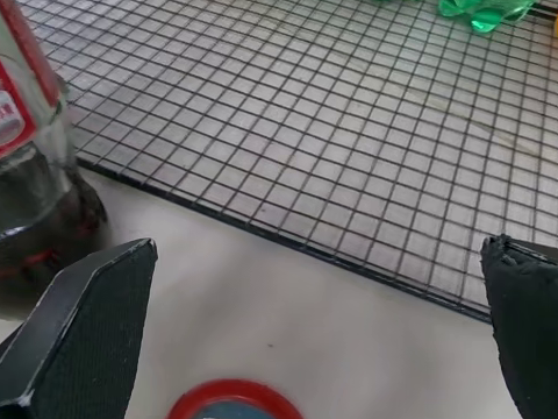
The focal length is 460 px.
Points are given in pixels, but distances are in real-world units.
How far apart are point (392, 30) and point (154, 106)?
0.536 ft

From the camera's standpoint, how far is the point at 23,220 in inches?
5.14

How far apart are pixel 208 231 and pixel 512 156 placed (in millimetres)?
157

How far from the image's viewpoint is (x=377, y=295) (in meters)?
0.176

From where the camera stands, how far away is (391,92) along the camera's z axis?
25.5cm

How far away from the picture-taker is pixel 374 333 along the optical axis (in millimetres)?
165

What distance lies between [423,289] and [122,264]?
0.127 meters

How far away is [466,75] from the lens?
0.895 ft

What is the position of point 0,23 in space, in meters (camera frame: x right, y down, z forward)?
(-0.063, -0.042, 0.102)

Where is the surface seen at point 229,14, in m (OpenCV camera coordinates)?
(-0.031, -0.123, 0.287)

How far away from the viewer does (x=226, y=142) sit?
21.9cm

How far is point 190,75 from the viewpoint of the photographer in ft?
0.814

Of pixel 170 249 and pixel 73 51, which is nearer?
pixel 170 249

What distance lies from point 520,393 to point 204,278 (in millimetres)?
117

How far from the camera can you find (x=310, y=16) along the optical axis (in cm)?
29.4

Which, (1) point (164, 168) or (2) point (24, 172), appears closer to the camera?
(2) point (24, 172)

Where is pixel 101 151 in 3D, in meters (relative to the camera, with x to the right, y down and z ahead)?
(-0.081, -0.026, 0.209)

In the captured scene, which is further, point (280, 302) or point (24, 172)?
point (280, 302)

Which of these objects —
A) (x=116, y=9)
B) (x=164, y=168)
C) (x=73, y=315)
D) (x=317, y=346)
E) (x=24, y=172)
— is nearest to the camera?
(x=73, y=315)

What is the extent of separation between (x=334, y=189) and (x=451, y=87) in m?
0.113

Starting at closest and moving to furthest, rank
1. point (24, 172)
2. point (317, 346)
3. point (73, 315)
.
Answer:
point (73, 315) → point (24, 172) → point (317, 346)

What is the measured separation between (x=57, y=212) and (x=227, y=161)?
0.088m

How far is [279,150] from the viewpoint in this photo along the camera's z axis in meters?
0.218
